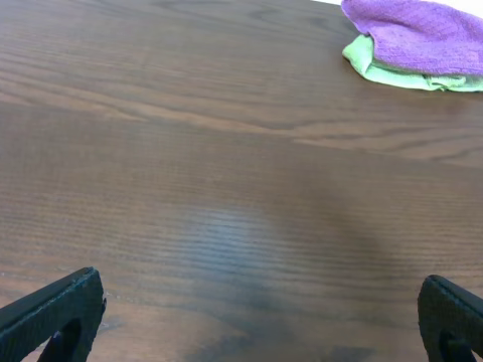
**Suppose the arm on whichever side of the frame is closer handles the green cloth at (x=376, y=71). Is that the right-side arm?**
Yes.

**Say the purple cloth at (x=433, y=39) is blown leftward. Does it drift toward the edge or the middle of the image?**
The middle.

